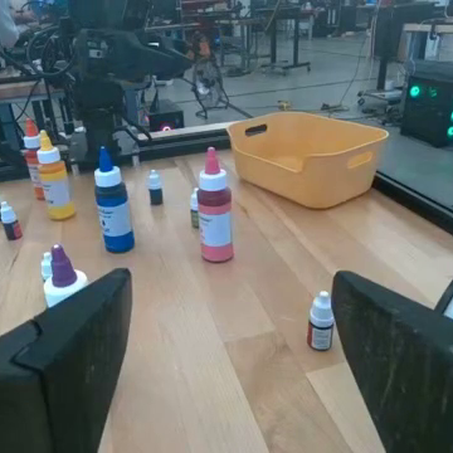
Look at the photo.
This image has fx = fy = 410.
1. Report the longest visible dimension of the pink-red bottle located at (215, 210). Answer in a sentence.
Based on the photo, the length of the pink-red bottle located at (215, 210) is estimated at 11.5 cm.
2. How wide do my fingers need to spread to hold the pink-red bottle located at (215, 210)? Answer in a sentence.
The pink-red bottle located at (215, 210) measures 3.2 cm across.
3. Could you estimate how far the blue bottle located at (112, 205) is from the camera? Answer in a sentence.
The blue bottle located at (112, 205) is at a depth of 43.1 cm.
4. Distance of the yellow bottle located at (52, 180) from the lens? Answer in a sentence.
The yellow bottle located at (52, 180) sits 51.6 cm from the camera.
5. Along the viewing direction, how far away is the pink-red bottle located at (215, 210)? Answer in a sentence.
The pink-red bottle located at (215, 210) sits 40.0 cm from the camera.
